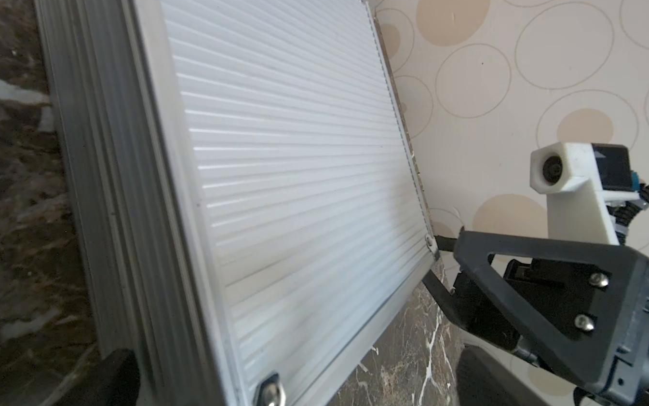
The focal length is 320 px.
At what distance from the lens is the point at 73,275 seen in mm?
111

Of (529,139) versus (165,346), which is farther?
(529,139)

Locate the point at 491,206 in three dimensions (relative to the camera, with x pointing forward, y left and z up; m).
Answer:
(0.545, -0.262, -0.004)

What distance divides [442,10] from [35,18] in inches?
21.67

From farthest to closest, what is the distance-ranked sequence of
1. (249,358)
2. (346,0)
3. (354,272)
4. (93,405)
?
1. (346,0)
2. (354,272)
3. (249,358)
4. (93,405)

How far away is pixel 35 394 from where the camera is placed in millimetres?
97

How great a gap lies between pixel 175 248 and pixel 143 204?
0.017 meters

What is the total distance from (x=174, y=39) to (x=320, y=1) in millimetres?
127

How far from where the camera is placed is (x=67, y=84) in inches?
4.05

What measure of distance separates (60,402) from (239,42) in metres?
0.114

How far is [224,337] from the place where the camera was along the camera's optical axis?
0.288 ft

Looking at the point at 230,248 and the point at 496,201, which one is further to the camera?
the point at 496,201

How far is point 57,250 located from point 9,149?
0.036 m

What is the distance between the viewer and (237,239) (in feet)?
0.328

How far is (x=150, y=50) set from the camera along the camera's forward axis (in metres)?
0.084

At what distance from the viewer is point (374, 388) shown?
0.911ft

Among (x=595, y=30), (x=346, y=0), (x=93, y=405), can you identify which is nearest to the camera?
(x=93, y=405)

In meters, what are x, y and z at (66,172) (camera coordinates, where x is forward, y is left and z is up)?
(0.111, 0.096, 0.011)

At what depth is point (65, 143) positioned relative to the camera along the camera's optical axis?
0.355ft

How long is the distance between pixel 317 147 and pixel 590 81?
1.591 ft

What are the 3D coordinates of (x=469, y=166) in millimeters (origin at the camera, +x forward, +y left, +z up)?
(548, -232, 57)

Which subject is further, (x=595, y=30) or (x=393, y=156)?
(x=595, y=30)

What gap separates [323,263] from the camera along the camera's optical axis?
0.441ft
